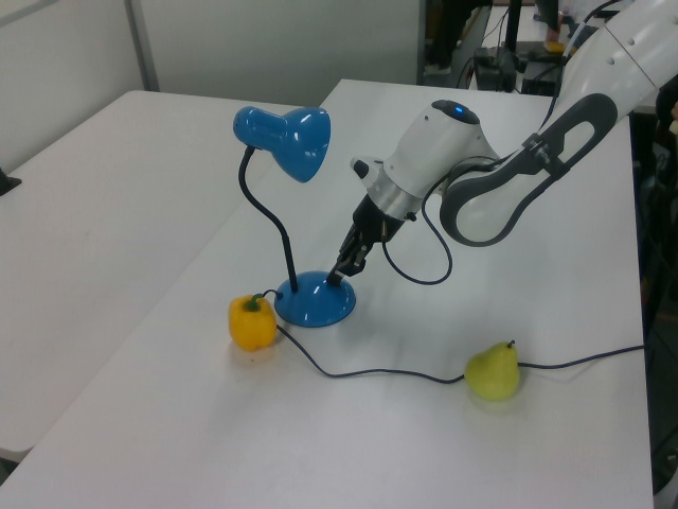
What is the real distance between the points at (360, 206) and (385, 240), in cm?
6.5
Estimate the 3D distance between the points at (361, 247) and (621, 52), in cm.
44.5
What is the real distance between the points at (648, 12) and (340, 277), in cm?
57.4
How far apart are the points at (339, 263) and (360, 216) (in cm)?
10.0
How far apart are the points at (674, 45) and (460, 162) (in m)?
0.300
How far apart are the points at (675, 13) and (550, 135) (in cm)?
19.8
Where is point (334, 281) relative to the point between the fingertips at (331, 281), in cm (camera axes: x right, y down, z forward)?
0.5, -0.1, -1.6
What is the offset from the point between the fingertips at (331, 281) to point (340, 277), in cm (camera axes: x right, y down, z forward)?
1.6, -0.8, -2.4
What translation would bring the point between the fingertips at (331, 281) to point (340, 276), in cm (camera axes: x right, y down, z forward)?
1.6, -1.0, -2.6
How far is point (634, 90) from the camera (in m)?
0.808
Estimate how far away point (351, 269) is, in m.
1.009
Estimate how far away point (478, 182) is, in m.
0.849
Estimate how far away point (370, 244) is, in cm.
100.0
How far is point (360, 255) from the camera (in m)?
1.003
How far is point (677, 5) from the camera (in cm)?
76.9
